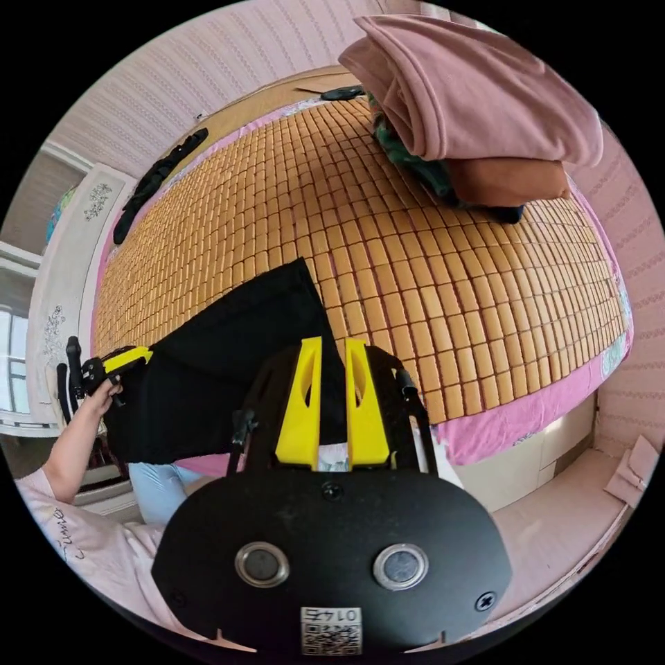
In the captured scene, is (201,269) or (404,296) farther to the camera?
(201,269)

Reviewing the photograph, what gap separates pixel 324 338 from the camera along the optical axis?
224 millimetres

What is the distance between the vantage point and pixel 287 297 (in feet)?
0.788

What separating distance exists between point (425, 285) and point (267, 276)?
0.201 meters

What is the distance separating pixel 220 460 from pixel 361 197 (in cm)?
46.7

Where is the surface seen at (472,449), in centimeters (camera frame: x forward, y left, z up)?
(17.2, -16.9, -13.2)

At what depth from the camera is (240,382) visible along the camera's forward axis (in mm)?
251

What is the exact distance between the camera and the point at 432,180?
18.5 centimetres

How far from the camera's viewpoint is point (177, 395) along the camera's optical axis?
0.930 ft

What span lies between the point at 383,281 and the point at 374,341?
0.070m

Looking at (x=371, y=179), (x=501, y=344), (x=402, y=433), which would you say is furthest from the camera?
(x=371, y=179)

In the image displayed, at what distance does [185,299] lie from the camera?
0.306m

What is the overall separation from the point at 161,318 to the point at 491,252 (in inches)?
23.44

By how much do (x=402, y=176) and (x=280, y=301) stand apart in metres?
0.263

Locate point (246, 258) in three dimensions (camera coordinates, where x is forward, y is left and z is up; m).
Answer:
(0.269, 0.130, 0.123)

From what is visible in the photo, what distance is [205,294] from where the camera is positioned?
28.8 centimetres

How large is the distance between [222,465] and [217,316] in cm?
25.0

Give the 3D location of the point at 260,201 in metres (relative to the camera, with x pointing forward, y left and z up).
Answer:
(0.280, 0.126, 0.243)

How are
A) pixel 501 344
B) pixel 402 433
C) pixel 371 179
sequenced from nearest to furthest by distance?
pixel 402 433
pixel 501 344
pixel 371 179

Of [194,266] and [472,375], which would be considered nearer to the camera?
[472,375]

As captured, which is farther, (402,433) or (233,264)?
(233,264)

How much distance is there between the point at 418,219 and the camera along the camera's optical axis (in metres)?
0.209

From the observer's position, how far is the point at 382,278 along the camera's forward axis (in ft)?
0.699
